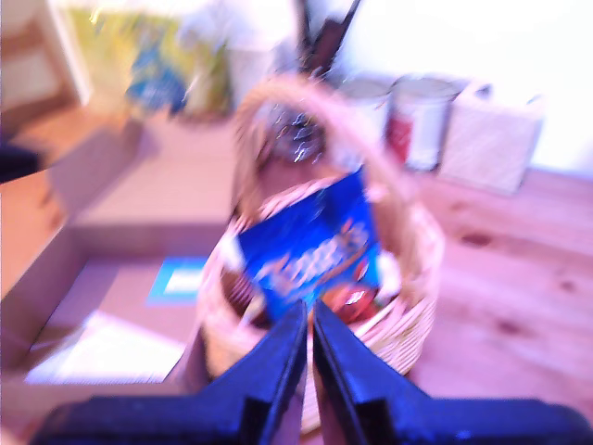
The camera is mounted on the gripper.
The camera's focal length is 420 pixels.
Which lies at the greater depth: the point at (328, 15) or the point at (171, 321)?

The point at (328, 15)

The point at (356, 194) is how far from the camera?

0.305 metres

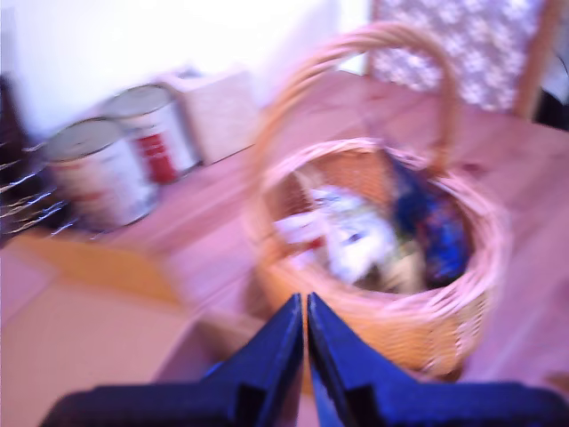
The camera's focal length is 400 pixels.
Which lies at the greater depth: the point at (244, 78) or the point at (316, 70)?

The point at (244, 78)

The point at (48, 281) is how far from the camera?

0.402 metres

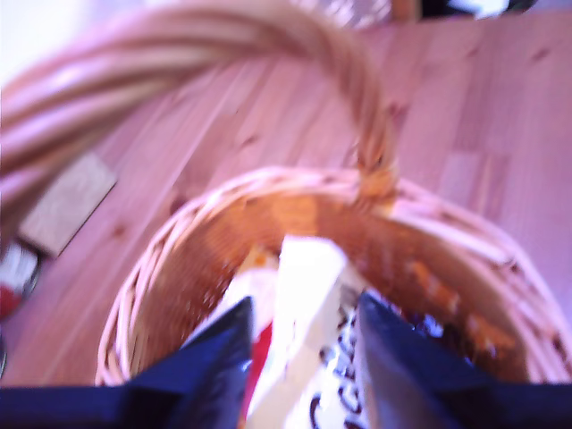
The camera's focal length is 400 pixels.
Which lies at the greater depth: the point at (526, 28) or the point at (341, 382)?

The point at (526, 28)

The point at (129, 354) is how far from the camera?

0.202 metres

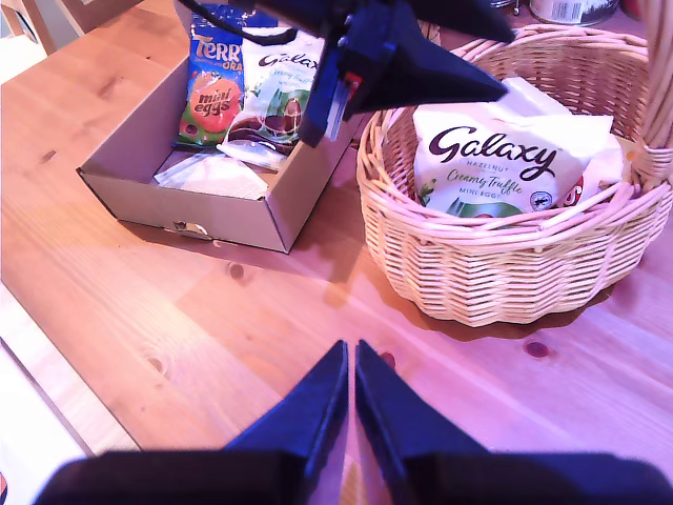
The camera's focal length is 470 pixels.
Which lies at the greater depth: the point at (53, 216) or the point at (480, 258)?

The point at (53, 216)

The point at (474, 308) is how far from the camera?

0.298 metres

